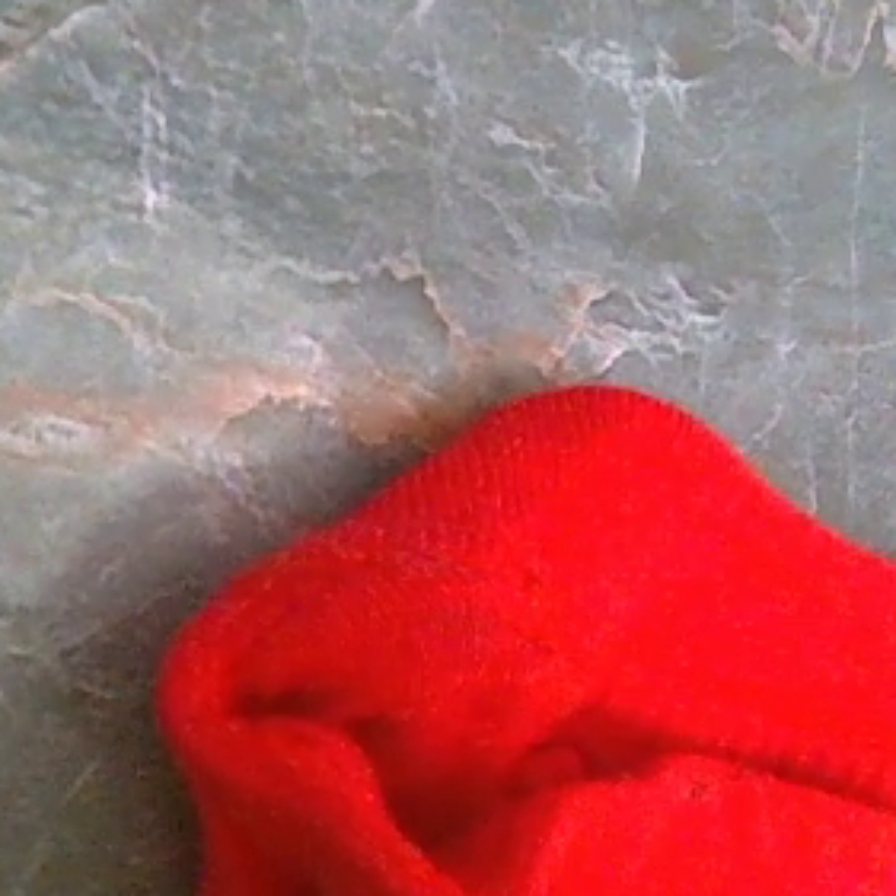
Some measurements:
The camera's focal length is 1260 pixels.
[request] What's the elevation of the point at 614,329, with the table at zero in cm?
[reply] 0.0cm
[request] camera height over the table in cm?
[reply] 7.0cm
